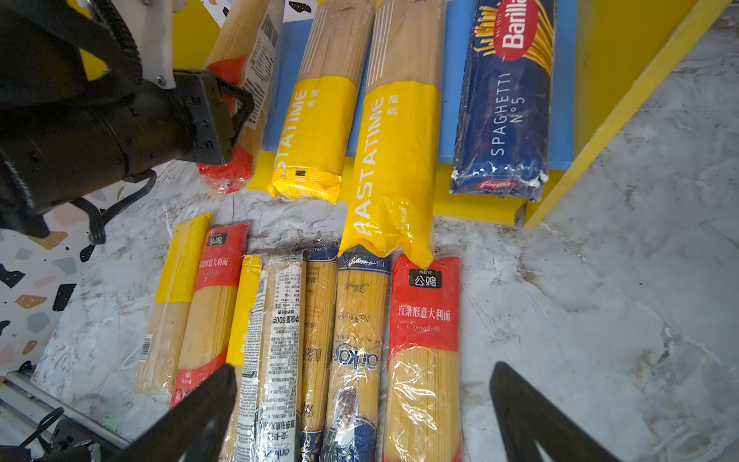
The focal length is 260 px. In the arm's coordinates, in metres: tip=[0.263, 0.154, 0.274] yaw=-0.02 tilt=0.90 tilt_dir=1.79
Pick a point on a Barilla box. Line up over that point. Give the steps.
Barilla box: at (503, 104)
Going straight down, the gripper lands at: (420, 355)
Gap right in the picture ≈ 0.093 m
Gap up in the picture ≈ 0.164 m
Picture right, in the arm's axes = (cos(yaw), sin(yaw)) = (cos(-0.02), sin(-0.02)) = (1.000, -0.020)
Picture up, in the arm's axes = (-sin(yaw), cos(yaw)) = (0.020, 1.000)
Move = gap right · picture right + gap up · picture up = 0.093 · (1.000, -0.020) + 0.164 · (0.020, 1.000) = (0.096, 0.162) m
Goal = tip + move = (0.263, 0.154) + (0.096, 0.162) = (0.359, 0.316) m
Length of the move = √(0.096² + 0.162²) = 0.188 m
Lined up to begin with (within 0.02 m)? 0.188 ≥ 0.02, so no
